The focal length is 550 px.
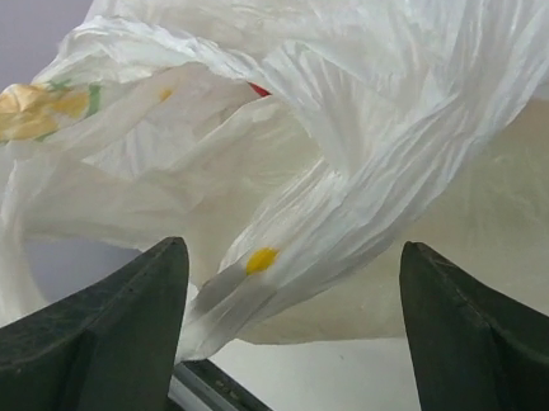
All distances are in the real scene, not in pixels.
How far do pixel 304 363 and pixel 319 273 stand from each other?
0.268 metres

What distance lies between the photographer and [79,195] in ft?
0.631

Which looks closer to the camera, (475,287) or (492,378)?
(492,378)

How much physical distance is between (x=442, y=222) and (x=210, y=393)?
0.307 m

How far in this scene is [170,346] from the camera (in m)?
0.130

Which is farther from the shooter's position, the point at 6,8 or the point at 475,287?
the point at 6,8

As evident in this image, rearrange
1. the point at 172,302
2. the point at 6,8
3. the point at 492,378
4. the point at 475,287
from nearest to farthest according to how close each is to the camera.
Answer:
the point at 492,378
the point at 475,287
the point at 172,302
the point at 6,8

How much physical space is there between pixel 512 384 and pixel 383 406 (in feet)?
0.932

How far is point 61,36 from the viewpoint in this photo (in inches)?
19.35

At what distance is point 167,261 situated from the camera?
0.126 metres

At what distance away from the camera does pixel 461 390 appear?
91 millimetres

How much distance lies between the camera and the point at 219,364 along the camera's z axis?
0.465 m

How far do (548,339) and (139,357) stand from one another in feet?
0.232

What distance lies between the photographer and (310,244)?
5.20 inches

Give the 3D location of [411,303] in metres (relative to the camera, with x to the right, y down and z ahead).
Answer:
(0.033, 0.023, 0.131)

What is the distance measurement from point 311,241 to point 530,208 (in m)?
0.149

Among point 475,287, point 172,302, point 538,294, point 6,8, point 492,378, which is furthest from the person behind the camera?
point 6,8

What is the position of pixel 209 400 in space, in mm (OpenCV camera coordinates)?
(-55, 166, 481)

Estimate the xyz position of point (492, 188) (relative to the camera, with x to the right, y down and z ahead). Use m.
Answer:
(0.098, -0.008, 0.242)

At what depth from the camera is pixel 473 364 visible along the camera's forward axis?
84 mm

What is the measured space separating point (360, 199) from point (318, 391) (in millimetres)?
279

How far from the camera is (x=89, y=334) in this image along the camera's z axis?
8.3 cm

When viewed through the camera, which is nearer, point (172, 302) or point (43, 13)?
point (172, 302)
